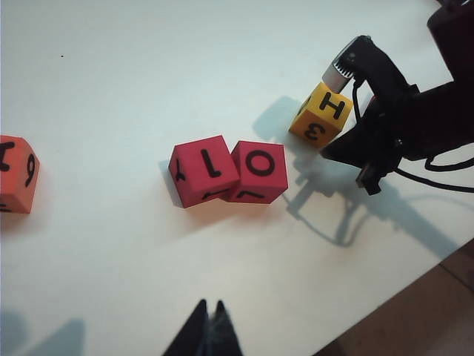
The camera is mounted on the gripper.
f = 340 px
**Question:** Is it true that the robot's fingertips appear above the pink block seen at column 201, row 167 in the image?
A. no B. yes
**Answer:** A.

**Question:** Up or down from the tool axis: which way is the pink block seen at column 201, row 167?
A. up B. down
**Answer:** B.

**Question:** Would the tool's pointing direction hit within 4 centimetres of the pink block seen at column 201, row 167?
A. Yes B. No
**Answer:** B.

